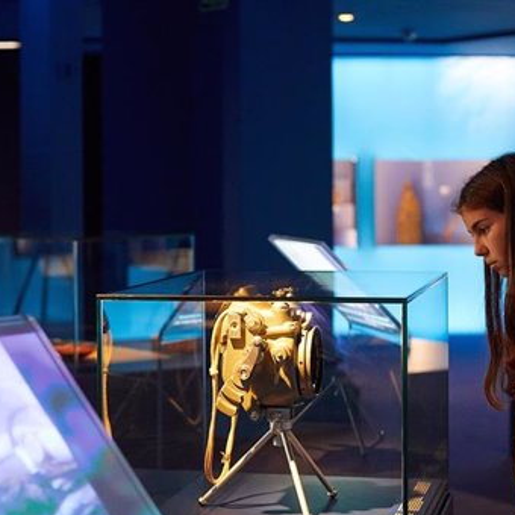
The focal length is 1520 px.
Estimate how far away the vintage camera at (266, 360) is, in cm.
302.7
